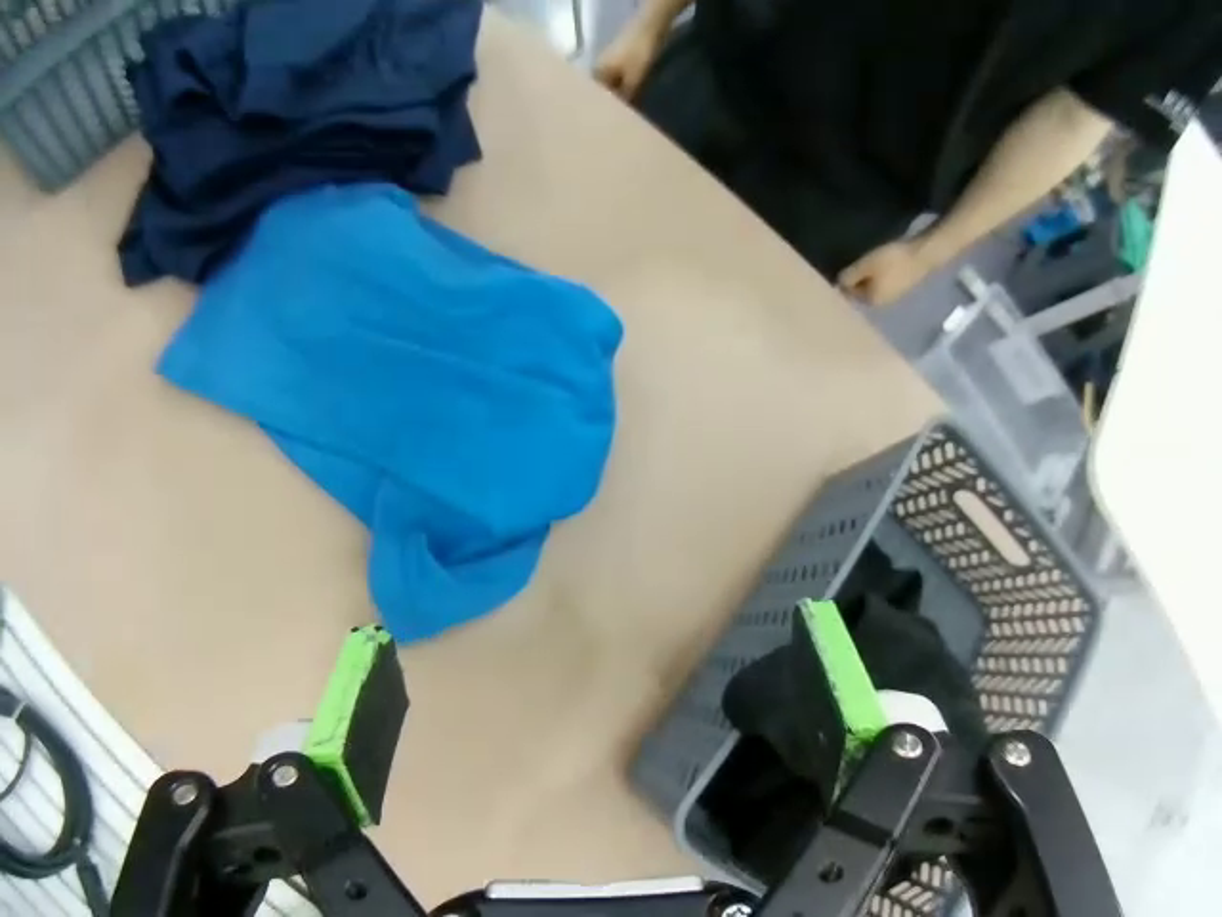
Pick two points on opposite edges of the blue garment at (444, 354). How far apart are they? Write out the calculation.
Actual span ≈ 18.7 cm
Endpoints: (308, 475), (536, 274)
Span in pixels = √((536 − 308)² + (475 − 274)²) = 304 px
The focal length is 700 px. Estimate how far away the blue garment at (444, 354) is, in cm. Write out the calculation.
Depth = focal length × actual span ÷ span in pixels = 700 × 18.7 ÷ 304 = 43.1 cm
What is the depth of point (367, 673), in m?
0.118
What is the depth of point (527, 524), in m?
0.387
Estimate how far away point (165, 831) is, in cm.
7.4
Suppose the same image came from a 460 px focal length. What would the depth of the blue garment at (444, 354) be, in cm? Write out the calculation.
Depth = focal length × actual span ÷ span in pixels = 460 × 18.7 ÷ 304 = 28.3 cm
